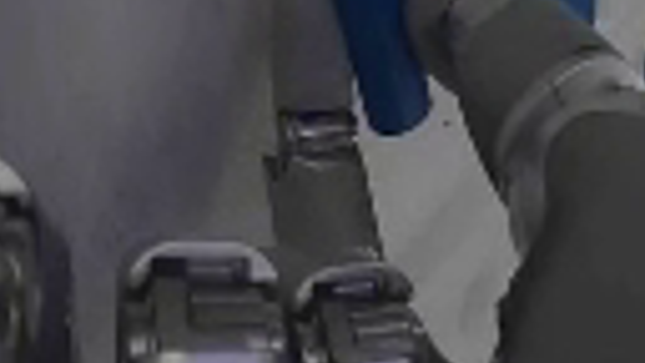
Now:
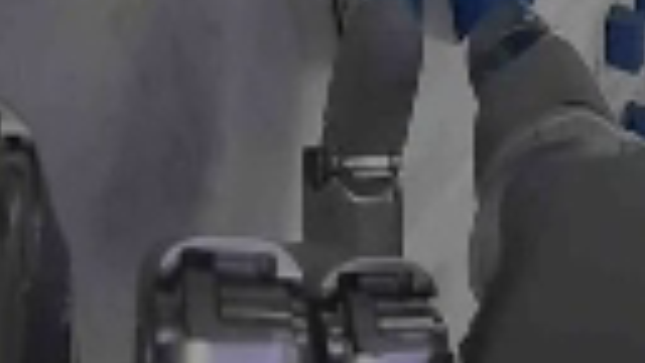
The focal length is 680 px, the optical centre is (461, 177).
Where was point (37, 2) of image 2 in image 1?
out of view
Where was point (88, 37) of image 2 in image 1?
[187, 15]
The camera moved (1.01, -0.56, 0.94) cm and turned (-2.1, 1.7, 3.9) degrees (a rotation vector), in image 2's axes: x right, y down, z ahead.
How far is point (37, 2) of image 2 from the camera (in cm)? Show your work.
Same point in image 1: out of view, so can't triangulate
Depth ≈ 10.6 cm
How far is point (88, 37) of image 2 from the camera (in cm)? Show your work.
Same point in image 1: (187, 15)
Lens distortion: too large to triangulate
Depth ≈ 11.6 cm
